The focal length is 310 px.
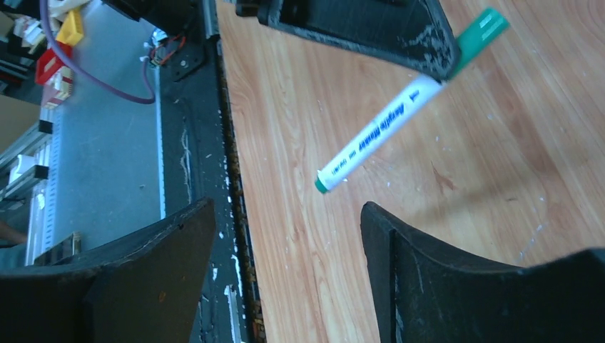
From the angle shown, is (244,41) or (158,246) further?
(244,41)

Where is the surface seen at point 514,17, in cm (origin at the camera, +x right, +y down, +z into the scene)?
(17.0, -12.0, 23.9)

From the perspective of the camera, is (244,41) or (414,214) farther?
(244,41)

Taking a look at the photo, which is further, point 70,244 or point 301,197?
point 70,244

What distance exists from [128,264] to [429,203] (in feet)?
0.742

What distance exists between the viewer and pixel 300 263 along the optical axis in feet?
0.975

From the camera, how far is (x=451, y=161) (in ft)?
0.799

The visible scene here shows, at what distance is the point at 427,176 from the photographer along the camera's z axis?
9.89 inches

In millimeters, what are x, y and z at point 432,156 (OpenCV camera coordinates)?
(110, -11, 252)

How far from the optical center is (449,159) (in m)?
0.244

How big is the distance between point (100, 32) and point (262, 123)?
54.9 centimetres

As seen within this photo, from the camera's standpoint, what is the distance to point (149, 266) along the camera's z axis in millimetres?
84

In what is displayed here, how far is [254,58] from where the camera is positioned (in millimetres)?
388

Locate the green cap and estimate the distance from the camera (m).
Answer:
[481,33], 0.124 m

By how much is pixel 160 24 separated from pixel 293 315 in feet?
1.447

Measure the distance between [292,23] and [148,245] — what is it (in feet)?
0.343

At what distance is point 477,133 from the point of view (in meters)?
0.237

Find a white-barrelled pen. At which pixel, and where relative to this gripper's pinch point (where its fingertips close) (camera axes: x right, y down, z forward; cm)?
(385,132), offset (4.9, -3.7, 0.3)

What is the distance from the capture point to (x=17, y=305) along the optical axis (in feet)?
0.159
